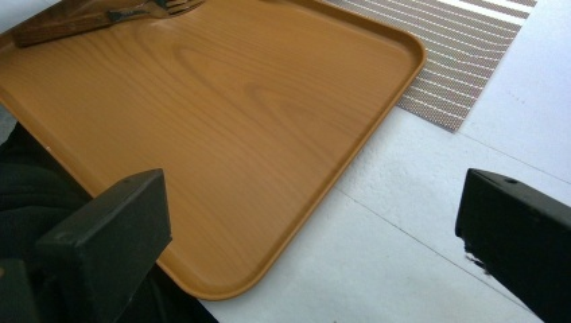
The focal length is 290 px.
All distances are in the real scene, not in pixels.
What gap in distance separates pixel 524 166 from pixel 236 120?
0.210 meters

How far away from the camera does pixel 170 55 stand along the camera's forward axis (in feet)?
0.929

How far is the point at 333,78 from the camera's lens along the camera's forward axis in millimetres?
249

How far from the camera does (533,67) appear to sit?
0.244 metres

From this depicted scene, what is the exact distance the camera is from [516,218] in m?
0.074

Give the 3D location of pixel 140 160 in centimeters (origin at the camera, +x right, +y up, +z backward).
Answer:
(-11.0, 0.0, -22.2)

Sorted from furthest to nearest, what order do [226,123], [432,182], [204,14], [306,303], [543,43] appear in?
1. [204,14]
2. [543,43]
3. [226,123]
4. [432,182]
5. [306,303]

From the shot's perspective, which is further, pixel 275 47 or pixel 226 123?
pixel 275 47

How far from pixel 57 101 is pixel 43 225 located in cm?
13.7

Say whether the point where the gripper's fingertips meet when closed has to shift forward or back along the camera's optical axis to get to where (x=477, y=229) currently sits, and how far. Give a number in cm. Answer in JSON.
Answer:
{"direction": "back", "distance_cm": 2.5}

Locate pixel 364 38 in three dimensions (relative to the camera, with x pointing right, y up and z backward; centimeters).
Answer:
(7.4, 11.4, -27.1)

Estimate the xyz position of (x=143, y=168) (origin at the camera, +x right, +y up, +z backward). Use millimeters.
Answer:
(-106, -6, -218)

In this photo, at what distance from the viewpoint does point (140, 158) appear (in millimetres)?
223

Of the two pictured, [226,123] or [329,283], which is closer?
[329,283]

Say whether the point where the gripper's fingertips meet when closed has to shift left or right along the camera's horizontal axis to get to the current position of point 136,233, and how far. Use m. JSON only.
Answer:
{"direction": "left", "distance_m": 0.046}

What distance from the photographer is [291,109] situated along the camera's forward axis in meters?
0.236

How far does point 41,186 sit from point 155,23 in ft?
0.654

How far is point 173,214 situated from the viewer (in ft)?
0.646

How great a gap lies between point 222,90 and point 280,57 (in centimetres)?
6.3

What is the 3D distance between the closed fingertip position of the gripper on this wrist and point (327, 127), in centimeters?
11.9

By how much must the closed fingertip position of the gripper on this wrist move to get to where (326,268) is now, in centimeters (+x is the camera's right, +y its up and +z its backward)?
(1.6, -5.8, -6.2)

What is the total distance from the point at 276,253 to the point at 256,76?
6.20 inches

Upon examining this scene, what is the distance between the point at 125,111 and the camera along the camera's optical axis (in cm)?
25.1

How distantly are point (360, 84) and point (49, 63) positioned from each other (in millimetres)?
306

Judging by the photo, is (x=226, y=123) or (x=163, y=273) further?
(x=226, y=123)

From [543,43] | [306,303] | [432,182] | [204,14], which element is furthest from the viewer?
[204,14]

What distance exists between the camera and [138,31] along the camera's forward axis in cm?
30.8
